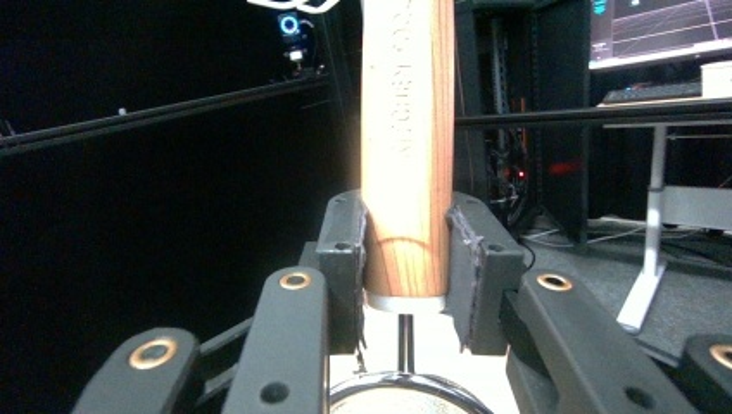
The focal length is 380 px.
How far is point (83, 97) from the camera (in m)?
0.962
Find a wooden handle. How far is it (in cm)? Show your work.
Location: (408, 94)
Edge pixels: (361, 155), (451, 155)
Size in pixels = 451 − 361 = 90 px
Actual size ≈ 2.4 cm
Distance from the camera = focal length × actual size / size in pixels = 380 × 2.4 / 90 = 10.1 cm
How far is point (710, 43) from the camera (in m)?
1.086
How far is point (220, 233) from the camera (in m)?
1.251
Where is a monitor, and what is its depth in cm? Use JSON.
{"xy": [644, 30], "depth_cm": 118.4}
